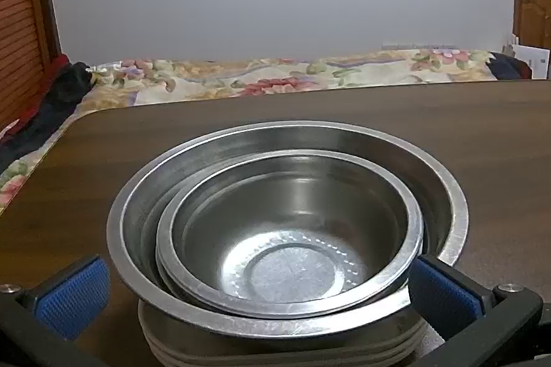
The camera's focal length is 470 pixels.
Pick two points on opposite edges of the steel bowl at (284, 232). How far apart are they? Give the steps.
Physical size: about 12.9 cm
Opposite edges: (157, 233), (423, 233)
Size in pixels = 423 - 157 = 266 px
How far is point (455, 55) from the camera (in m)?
1.50
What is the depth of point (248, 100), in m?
0.56
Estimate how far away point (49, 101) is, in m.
1.20
